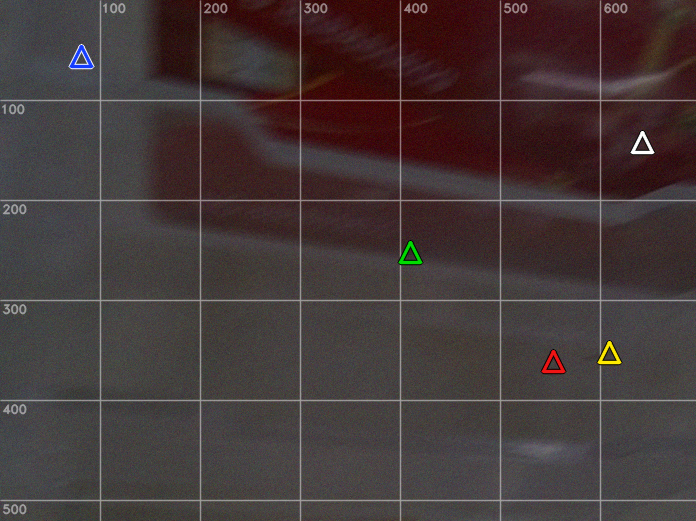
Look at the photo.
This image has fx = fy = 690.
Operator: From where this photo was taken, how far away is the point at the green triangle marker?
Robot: approximately 4.0 inches
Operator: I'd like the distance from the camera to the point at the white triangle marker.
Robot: approximately 3.3 inches
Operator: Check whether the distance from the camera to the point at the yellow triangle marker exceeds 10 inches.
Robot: no
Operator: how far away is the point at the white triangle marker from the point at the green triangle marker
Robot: approximately 1.4 inches
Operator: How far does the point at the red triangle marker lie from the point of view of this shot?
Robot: approximately 5.5 inches
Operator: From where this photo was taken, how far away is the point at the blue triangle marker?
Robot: approximately 5.2 inches
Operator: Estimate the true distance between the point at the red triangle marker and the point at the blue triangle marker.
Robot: approximately 4.3 inches
